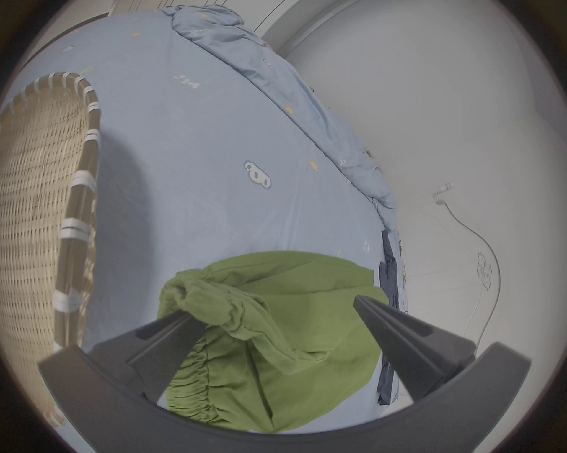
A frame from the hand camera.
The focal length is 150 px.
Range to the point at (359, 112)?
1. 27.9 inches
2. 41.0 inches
2

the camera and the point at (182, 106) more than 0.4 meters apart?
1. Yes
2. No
2

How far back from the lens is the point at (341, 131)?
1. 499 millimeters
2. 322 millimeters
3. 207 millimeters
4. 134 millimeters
1

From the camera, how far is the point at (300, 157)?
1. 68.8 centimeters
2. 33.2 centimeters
2

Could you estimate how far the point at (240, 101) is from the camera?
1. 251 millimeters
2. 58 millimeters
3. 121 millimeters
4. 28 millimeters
1

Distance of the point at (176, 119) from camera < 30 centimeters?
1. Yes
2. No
1

